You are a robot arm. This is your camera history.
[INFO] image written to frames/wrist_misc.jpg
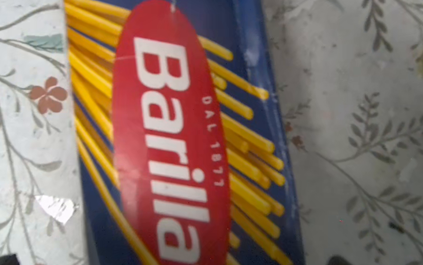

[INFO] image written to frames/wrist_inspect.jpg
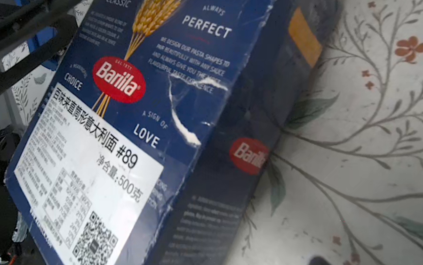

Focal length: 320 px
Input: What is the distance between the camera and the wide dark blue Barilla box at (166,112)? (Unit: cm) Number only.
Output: 14.8
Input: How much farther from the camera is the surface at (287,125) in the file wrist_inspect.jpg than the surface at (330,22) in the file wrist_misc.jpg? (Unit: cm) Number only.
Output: 5.8
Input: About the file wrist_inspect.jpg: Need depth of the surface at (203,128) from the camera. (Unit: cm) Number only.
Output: 13.7
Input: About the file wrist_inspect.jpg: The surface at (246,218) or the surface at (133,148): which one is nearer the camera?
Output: surface at (133,148)
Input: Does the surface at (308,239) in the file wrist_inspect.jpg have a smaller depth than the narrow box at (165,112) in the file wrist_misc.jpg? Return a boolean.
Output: false
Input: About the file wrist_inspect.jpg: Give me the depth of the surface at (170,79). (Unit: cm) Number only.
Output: 15.2
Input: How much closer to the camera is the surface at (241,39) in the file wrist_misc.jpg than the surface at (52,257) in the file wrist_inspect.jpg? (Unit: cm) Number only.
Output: 6.4
